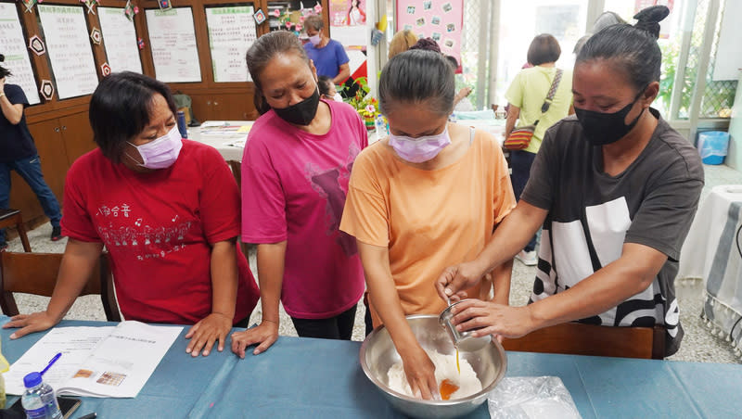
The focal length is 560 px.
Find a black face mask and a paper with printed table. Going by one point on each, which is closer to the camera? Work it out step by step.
Black face mask: at (607, 124), depth ≈ 115.0 cm
Paper with printed table: at (96, 360), depth ≈ 129.7 cm
Compare the depths: 115.0 < 129.7
Closer to the camera: black face mask
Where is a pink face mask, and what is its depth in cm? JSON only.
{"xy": [419, 146], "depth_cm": 117.5}
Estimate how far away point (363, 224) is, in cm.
121.8
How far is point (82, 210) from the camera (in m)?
1.406
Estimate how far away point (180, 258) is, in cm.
142.7
